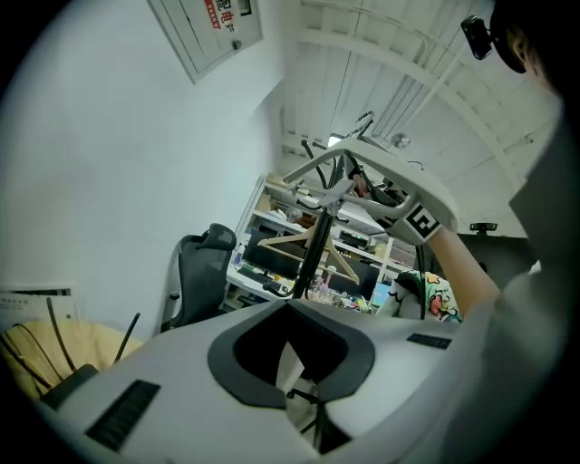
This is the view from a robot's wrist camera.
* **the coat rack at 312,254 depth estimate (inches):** 18
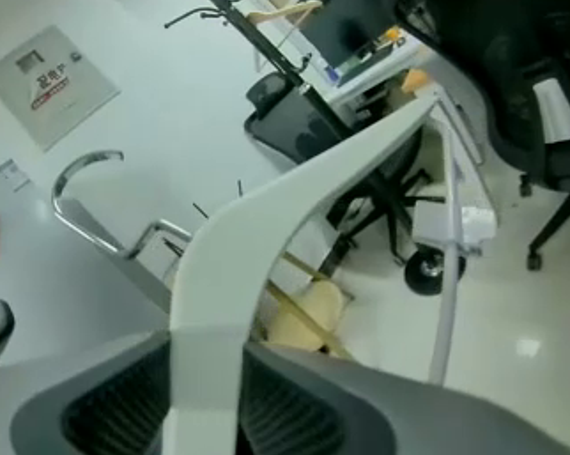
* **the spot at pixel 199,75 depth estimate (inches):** 51
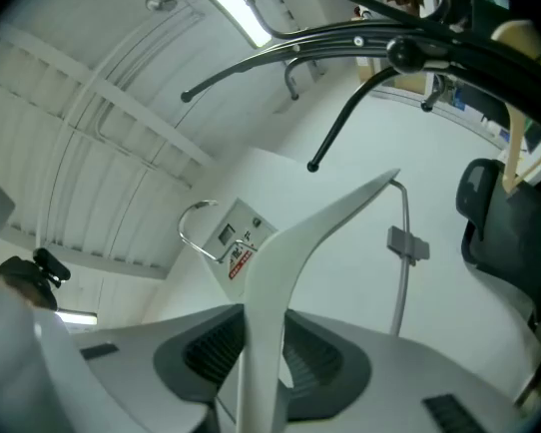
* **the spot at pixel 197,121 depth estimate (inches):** 49
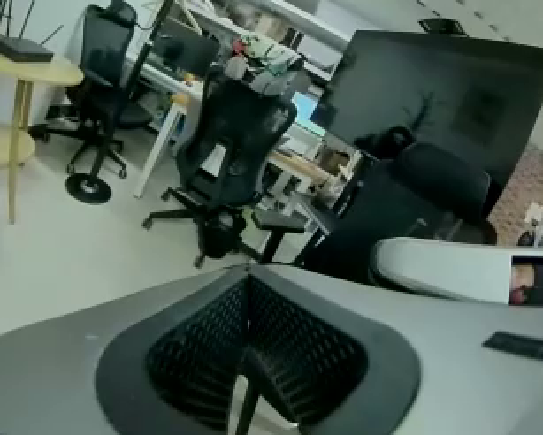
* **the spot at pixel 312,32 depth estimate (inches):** 96
